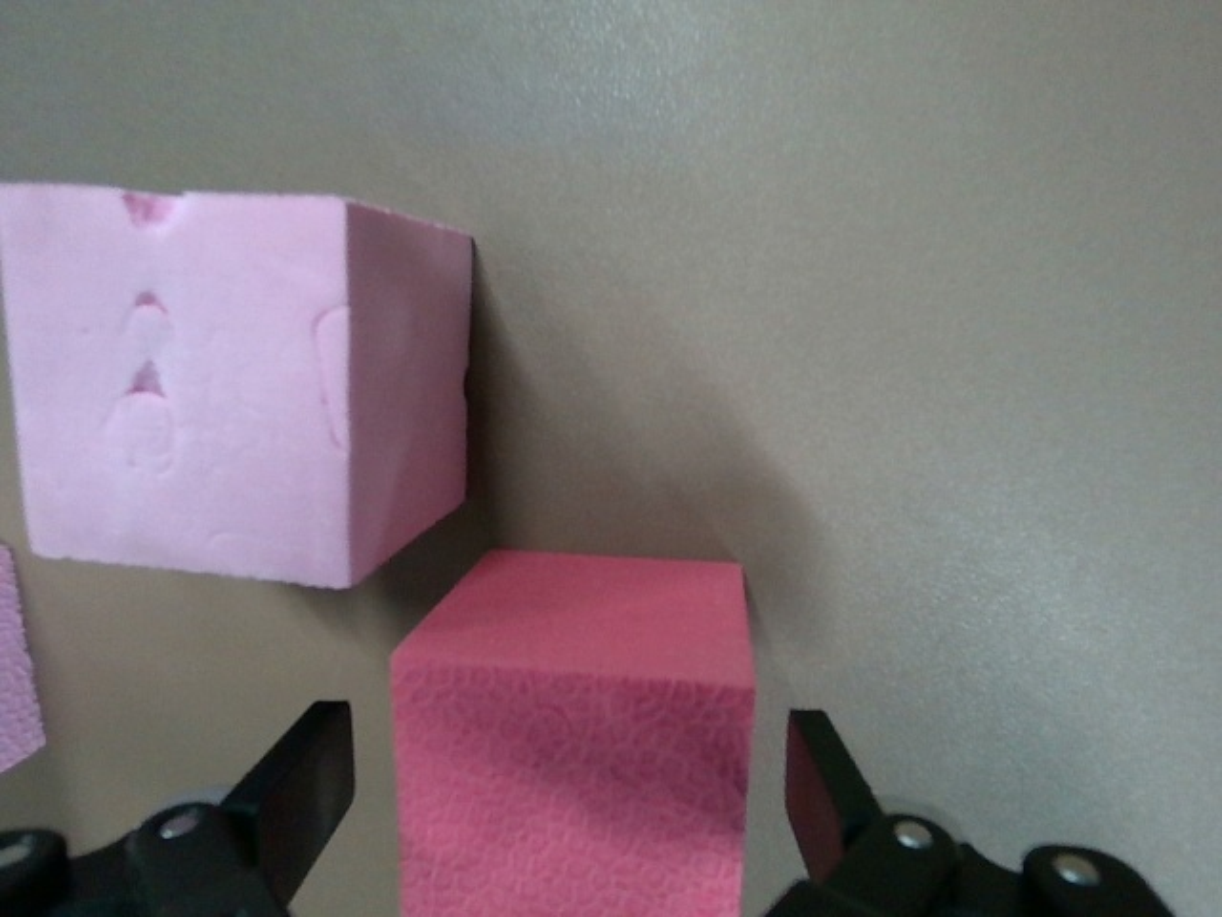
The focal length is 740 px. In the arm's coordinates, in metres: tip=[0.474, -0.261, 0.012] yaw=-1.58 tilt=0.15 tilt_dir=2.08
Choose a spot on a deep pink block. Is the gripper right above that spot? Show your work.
Deep pink block: pixel (575, 734)
Where the gripper would land: (570, 746)
Offset right in the image ≈ 0.010 m
Offset up in the image ≈ 0.026 m
Image right, in the arm's axes = (cos(yaw), sin(yaw)) = (cos(-1.58), sin(-1.58)) = (-0.009, -1.000)
Image up, in the arm's axes = (-sin(yaw), cos(yaw)) = (1.000, -0.009)
Move = offset right × image right + offset up × image up = 0.010 × (-0.009, -1.000) + 0.026 × (1.000, -0.009) = (0.026, -0.010) m
Target = tip + move = (0.474, -0.261) + (0.026, -0.010) = (0.500, -0.271) m
Length of the move = √(0.026² + (-0.010)²) = 0.028 m
Lined up (within 0.02 m)? 0.028 ≥ 0.02, so no
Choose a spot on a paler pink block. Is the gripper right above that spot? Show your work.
Paler pink block: pixel (231, 409)
Where the gripper would land: (570, 746)
Offset right in the image ≈ -0.045 m
Offset up in the image ≈ 0.080 m
Image right, in the arm's axes = (cos(yaw), sin(yaw)) = (cos(-1.58), sin(-1.58)) = (-0.009, -1.000)
Image up, in the arm's axes = (-sin(yaw), cos(yaw)) = (1.000, -0.009)
Move = offset right × image right + offset up × image up = -0.045 × (-0.009, -1.000) + 0.080 × (1.000, -0.009) = (0.080, 0.044) m
Target = tip + move = (0.474, -0.261) + (0.080, 0.044) = (0.554, -0.217) m
Length of the move = √(0.080² + 0.044²) = 0.091 m
Lined up (within 0.02 m)? 0.091 ≥ 0.02, so no
